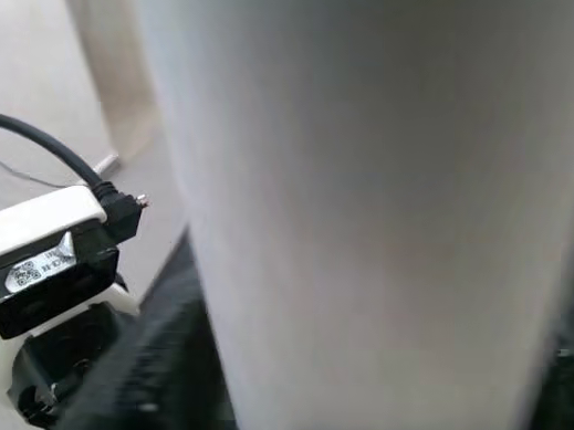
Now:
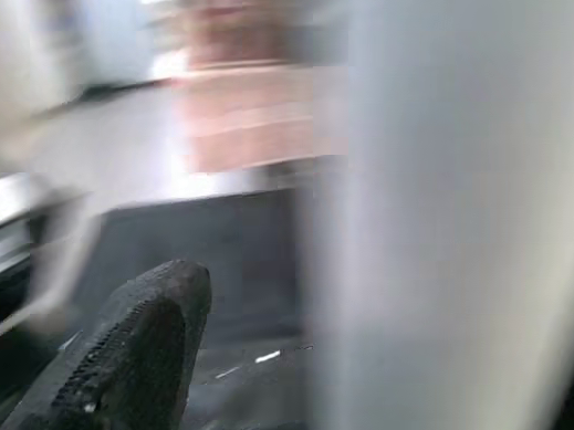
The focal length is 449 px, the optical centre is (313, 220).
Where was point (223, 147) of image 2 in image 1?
hidden
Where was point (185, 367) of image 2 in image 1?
on the gripper
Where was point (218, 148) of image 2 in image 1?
hidden
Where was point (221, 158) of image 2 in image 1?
hidden
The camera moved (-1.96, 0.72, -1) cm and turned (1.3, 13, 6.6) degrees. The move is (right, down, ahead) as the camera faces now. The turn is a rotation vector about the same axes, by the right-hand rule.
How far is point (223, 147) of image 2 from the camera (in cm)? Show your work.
Match in image 1: hidden, so can't triangulate
Depth by eye: about 100.3 cm
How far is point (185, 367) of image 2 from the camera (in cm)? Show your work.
Match in image 1: it moves with the camera, so can't triangulate
Depth by eye: about 8.2 cm
